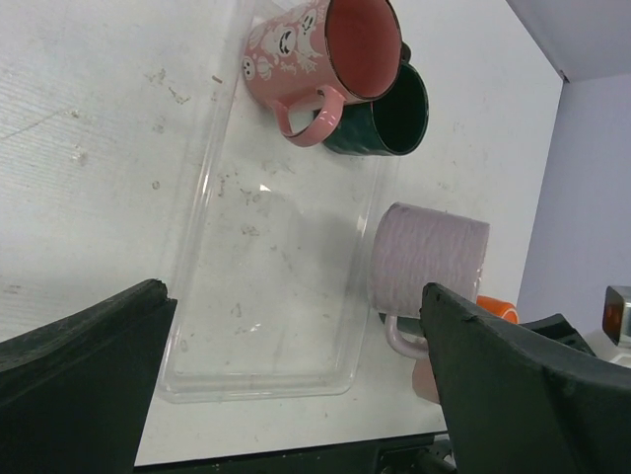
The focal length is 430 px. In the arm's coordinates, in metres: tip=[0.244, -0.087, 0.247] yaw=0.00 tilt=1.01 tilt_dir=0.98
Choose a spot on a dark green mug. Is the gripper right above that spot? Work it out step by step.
Dark green mug: at (387, 120)
Going straight down, the gripper lands at: (99, 238)
Error right in the picture ~ 0.284 m
Error up in the picture ~ 0.116 m
Picture right, in the arm's axes = (cos(yaw), sin(yaw)) = (cos(0.00), sin(0.00)) = (1.000, 0.000)
Picture up, in the arm's axes = (-sin(yaw), cos(yaw)) = (0.000, 1.000)
Move = error right * picture right + error up * picture up = 0.284 * (1.000, 0.000) + 0.116 * (0.000, 1.000) = (0.284, 0.116) m
New position = tip + move = (0.244, -0.087) + (0.284, 0.116) = (0.528, 0.029) m
Length of the move = sqrt(0.284**2 + 0.116**2) = 0.307 m
Lined up (within 0.02 m)? 0.307 >= 0.02, so no
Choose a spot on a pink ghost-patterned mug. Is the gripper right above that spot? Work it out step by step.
Pink ghost-patterned mug: at (320, 61)
Going straight down, the gripper lands at: (99, 238)
Error right in the picture ~ 0.126 m
Error up in the picture ~ 0.132 m
Picture right, in the arm's axes = (cos(yaw), sin(yaw)) = (cos(0.00), sin(0.00)) = (1.000, 0.000)
Picture up, in the arm's axes = (-sin(yaw), cos(yaw)) = (0.000, 1.000)
Move = error right * picture right + error up * picture up = 0.126 * (1.000, 0.000) + 0.132 * (0.000, 1.000) = (0.126, 0.132) m
New position = tip + move = (0.244, -0.087) + (0.126, 0.132) = (0.370, 0.045) m
Length of the move = sqrt(0.126**2 + 0.132**2) = 0.182 m
Lined up (within 0.02 m)? 0.182 >= 0.02, so no
